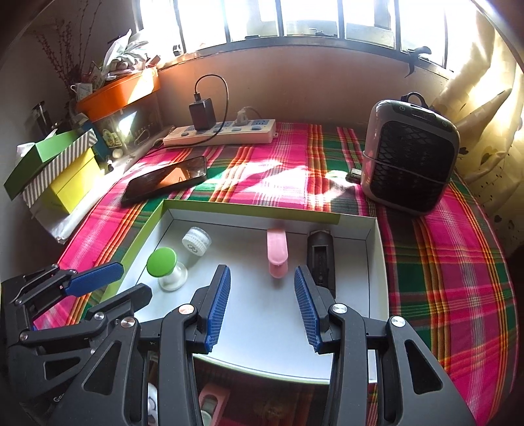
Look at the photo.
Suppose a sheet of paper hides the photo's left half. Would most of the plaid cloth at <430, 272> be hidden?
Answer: no
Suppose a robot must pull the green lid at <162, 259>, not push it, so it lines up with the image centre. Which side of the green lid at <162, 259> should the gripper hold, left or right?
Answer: right
